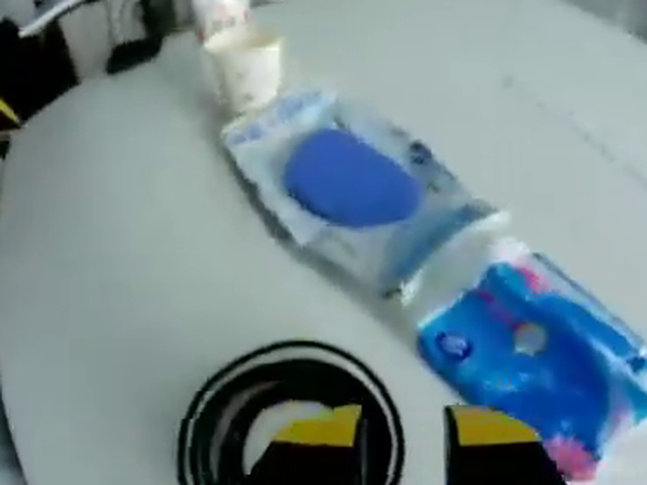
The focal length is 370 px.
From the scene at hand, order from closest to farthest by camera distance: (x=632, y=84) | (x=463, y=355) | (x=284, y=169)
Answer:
(x=463, y=355) < (x=284, y=169) < (x=632, y=84)

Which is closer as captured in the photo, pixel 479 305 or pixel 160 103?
pixel 479 305

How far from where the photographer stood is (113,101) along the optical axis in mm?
403

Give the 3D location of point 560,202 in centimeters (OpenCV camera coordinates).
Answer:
(18.3, -3.2, 24.2)

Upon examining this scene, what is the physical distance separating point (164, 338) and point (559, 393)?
229 millimetres

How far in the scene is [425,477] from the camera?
0.149 m

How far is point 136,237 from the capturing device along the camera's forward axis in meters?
0.259

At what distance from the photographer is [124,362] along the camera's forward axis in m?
0.201

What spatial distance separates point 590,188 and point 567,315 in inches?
6.12

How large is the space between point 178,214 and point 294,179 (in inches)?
3.74

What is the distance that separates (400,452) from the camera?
15.0 centimetres

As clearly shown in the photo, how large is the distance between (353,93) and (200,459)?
33.3cm

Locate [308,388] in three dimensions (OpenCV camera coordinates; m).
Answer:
(-0.010, 0.074, 0.178)

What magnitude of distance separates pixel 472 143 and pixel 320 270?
0.174 metres

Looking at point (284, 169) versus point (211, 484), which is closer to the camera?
point (211, 484)

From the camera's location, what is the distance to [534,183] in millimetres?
256

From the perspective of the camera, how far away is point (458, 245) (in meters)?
0.196

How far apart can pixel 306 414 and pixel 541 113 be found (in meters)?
0.349

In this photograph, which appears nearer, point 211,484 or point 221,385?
point 211,484

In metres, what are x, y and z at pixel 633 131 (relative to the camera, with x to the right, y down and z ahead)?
(0.347, -0.132, 0.295)

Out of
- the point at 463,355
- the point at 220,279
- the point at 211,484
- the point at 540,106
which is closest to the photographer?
the point at 211,484

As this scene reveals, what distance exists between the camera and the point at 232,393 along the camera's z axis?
7.00 inches

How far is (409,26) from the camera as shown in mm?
456
